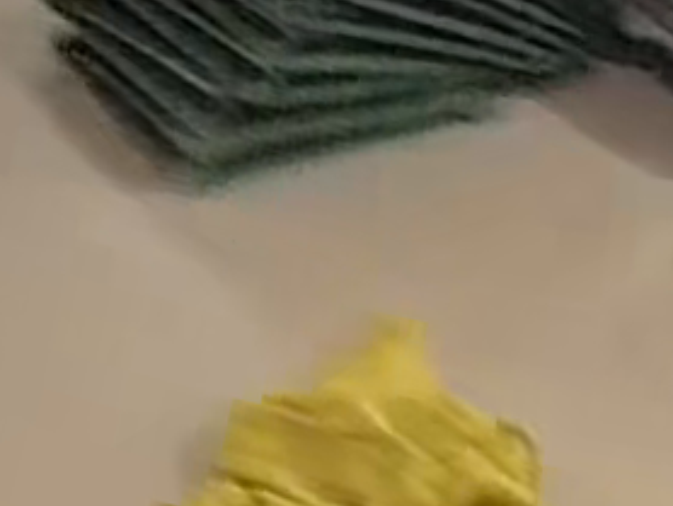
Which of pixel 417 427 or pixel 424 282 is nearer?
pixel 417 427

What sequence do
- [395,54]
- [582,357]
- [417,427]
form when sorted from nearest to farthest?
[417,427] → [582,357] → [395,54]

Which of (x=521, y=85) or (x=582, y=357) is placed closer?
(x=582, y=357)

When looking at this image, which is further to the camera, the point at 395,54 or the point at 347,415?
the point at 395,54

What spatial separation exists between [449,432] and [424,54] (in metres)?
0.436

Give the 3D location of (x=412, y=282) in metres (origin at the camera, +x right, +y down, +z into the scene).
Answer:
(0.051, 0.019, 0.981)

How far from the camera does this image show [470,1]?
43.45 inches

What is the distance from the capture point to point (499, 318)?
0.965m

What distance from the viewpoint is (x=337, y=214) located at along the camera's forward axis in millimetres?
1019

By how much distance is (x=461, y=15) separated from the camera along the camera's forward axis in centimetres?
110.2

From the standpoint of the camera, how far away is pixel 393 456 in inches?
28.07

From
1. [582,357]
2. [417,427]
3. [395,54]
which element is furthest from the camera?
[395,54]

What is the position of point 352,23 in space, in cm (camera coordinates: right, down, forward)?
(1.1, -16.5, 104.5)

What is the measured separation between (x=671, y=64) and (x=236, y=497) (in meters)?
0.639

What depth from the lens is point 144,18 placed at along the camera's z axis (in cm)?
110.3

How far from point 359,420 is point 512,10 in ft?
1.639

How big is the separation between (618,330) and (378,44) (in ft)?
0.902

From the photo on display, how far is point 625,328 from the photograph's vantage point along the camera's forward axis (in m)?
0.959

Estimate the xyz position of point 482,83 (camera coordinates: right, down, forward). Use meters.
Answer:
(0.113, -0.131, 1.128)

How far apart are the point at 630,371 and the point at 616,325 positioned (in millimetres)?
43

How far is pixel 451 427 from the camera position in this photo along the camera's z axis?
72.4 cm

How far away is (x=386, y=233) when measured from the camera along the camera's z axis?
1.009 m

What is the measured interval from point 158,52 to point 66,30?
9.8 centimetres
